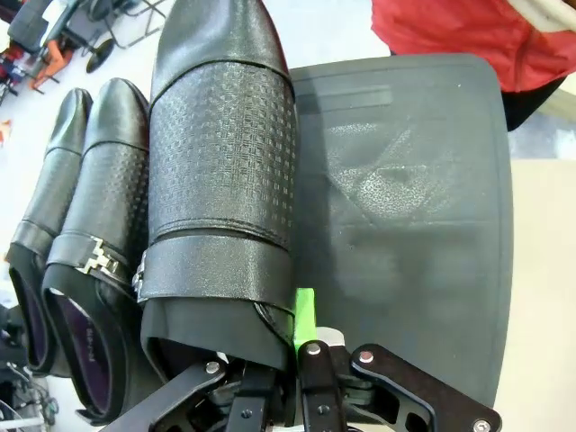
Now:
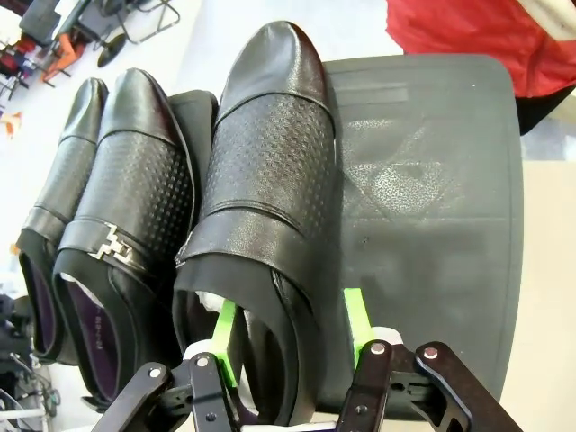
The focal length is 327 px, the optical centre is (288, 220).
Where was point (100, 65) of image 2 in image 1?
[89, 70]
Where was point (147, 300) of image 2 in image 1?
[135, 312]
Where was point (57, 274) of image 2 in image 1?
[46, 288]
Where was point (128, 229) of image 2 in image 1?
[114, 242]
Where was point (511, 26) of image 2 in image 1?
[497, 21]
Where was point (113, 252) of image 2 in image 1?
[100, 266]
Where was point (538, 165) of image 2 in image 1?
[528, 163]
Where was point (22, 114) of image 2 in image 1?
[11, 122]
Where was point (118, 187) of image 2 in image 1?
[103, 200]
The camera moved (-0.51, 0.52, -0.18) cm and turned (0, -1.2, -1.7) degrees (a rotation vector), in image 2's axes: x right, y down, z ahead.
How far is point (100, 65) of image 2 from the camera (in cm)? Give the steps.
In image 1: (89, 70)
Lens distortion: too large to triangulate
Estimated depth ~ 229.7 cm
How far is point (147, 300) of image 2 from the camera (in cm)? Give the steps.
In image 1: (135, 312)
Lens distortion: too large to triangulate
Estimated depth ~ 19.2 cm
